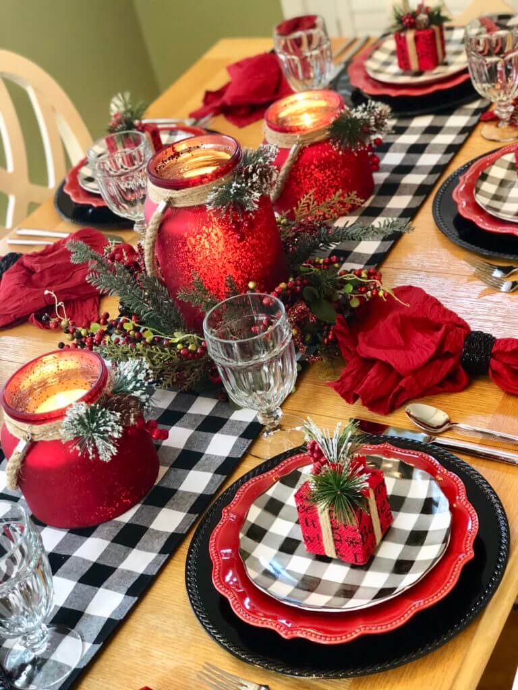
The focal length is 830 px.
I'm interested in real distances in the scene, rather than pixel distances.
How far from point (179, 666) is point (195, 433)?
298 mm

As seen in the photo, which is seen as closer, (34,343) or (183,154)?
(183,154)

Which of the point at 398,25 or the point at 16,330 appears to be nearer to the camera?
the point at 16,330

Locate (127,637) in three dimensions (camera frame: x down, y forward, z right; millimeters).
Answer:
(255, 724, -114)

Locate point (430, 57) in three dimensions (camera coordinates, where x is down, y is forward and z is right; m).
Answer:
(-0.51, 1.49, 0.31)

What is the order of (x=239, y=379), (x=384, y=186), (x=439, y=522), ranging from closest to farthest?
1. (x=439, y=522)
2. (x=239, y=379)
3. (x=384, y=186)

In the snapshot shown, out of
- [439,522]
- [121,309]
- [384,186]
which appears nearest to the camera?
[439,522]

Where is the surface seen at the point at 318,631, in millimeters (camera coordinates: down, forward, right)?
(221, 643, 46)

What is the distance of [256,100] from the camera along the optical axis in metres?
1.61

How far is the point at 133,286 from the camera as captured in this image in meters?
1.00

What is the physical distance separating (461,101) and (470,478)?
0.91 m

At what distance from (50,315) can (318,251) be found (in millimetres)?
397

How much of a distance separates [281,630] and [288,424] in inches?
11.7

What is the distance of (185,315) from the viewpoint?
993 mm

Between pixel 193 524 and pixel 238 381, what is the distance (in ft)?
0.48

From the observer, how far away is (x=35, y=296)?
3.96 ft

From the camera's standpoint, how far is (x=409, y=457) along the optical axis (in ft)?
2.55

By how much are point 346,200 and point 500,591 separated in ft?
2.00

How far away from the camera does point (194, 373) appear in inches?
38.2

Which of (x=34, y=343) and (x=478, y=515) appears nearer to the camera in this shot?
(x=478, y=515)

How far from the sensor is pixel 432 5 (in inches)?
106

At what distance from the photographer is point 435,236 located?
3.77 feet

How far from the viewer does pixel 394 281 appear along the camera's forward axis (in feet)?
3.54
